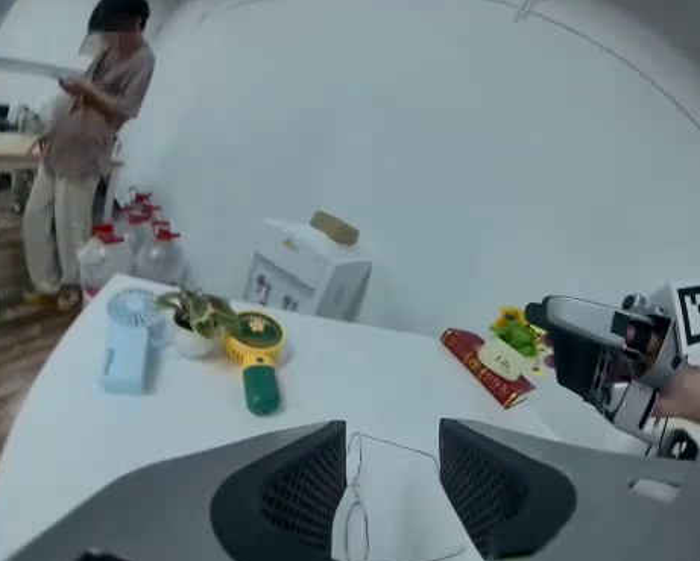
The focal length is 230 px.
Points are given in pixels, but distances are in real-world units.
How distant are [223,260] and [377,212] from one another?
3.050ft

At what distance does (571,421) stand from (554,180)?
2.796 feet

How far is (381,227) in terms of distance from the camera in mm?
859

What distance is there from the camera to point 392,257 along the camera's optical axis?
849 millimetres

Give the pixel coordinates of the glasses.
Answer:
(357, 523)

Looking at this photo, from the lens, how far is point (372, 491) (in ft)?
0.60

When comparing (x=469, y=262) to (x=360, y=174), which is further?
(x=360, y=174)

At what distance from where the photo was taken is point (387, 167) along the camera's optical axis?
83.4 centimetres

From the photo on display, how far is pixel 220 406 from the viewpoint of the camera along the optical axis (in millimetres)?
218

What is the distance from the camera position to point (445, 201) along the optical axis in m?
0.75

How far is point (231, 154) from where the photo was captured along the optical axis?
1212 millimetres

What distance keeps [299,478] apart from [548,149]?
3.352 ft

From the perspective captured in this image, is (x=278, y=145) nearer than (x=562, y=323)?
No

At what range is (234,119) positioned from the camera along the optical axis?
1.20 m

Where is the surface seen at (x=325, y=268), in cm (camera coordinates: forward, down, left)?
(63.1, -3.3, 6.6)

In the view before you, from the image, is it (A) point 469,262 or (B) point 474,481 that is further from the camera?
(A) point 469,262

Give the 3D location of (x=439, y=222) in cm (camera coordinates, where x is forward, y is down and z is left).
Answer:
(76.4, -21.1, -31.0)

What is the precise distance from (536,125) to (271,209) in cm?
116.1
